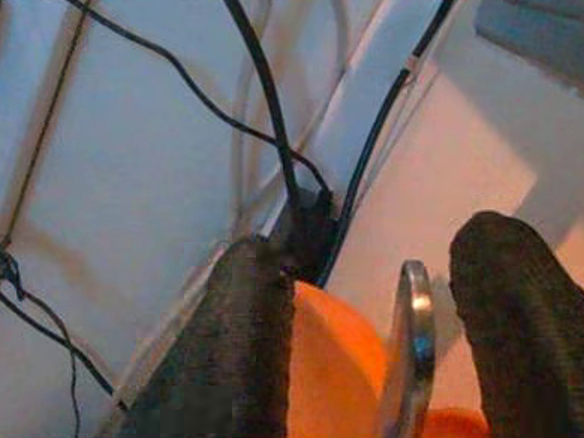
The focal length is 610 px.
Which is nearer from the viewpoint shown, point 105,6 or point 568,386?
point 568,386

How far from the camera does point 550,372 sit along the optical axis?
0.07 metres

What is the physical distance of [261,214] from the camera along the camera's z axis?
42.0 centimetres

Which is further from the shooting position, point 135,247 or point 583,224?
point 135,247

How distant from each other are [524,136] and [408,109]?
13.8 cm

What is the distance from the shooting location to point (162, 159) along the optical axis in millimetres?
403

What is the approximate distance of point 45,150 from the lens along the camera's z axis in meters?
0.41

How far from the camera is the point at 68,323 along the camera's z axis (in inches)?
18.55

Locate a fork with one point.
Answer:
(397,384)

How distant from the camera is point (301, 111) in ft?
1.32

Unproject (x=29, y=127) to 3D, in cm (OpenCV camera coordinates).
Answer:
(-16.5, -5.8, 38.9)

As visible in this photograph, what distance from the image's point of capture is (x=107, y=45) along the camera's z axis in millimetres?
373

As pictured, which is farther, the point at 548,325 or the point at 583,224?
the point at 583,224

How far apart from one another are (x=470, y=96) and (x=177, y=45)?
18.4 centimetres

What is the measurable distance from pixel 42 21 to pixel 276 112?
148 millimetres

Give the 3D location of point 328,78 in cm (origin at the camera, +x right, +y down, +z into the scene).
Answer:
(2.5, -9.2, 39.4)

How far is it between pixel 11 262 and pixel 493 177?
276mm

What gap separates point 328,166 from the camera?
1.315ft
